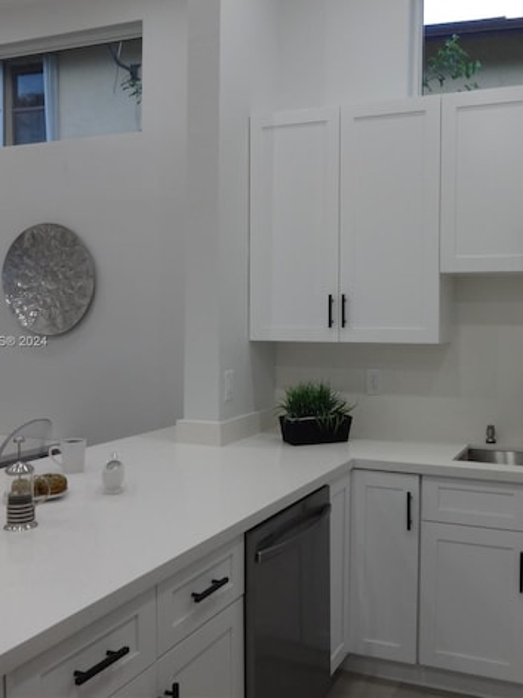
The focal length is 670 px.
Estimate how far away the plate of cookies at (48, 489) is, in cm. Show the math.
Endpoints: (33, 486), (68, 486)
Physical size: about 9.7 cm
Size in pixels = 68 - 33 = 35 px
Distance = focal length * physical size / size in pixels = 670 * 9.7 / 35 = 185.7 cm
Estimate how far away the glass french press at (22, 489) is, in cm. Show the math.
Endpoints: (21, 437), (21, 530)
Physical size: about 22.7 cm
Size in pixels = 530 - 437 = 93 px
Distance = focal length * physical size / size in pixels = 670 * 22.7 / 93 = 163.5 cm
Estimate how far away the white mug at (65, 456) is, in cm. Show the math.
Endpoints: (49, 454), (85, 454)
Physical size: about 12.0 cm
Size in pixels = 85 - 49 = 36 px
Distance = focal length * physical size / size in pixels = 670 * 12.0 / 36 = 223.3 cm
